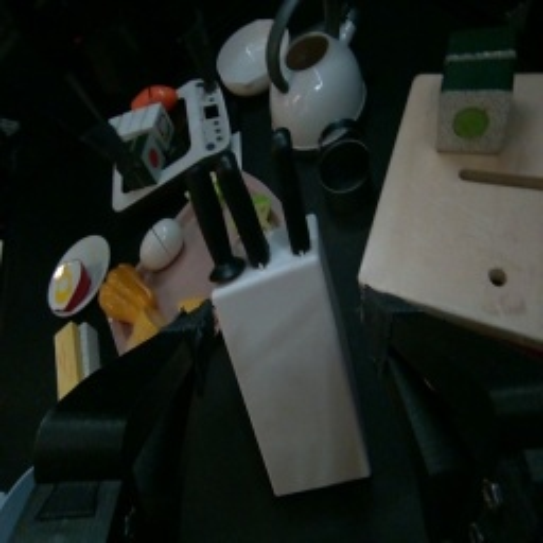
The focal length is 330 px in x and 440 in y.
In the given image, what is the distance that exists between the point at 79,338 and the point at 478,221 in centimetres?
42.2

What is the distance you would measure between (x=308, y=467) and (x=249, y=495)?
75 mm

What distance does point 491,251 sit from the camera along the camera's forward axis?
0.638 ft

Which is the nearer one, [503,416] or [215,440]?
[503,416]

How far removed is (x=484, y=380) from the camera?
0.076 m

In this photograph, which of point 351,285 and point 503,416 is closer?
point 503,416

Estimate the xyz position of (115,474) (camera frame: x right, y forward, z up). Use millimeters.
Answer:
(-33, 70, -32)

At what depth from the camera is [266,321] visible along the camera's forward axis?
0.703 ft

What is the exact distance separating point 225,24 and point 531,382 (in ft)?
2.450

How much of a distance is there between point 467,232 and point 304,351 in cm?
11.6

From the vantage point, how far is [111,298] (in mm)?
388

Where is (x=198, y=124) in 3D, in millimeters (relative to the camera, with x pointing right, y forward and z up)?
(-110, 507, 169)

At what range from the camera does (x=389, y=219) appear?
0.226 meters

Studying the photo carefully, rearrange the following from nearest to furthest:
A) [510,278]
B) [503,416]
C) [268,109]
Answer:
[503,416]
[510,278]
[268,109]

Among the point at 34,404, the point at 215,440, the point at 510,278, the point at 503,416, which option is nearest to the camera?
the point at 503,416

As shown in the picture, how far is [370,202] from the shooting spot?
379mm

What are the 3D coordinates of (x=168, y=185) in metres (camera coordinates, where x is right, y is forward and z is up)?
(-0.147, 0.480, 0.094)

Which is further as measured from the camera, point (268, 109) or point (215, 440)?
point (268, 109)

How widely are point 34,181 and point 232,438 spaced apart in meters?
0.634

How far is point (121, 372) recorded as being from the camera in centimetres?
8.9

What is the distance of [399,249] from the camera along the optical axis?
215 millimetres

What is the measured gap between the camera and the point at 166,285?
42.6cm

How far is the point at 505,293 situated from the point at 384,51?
1.301ft
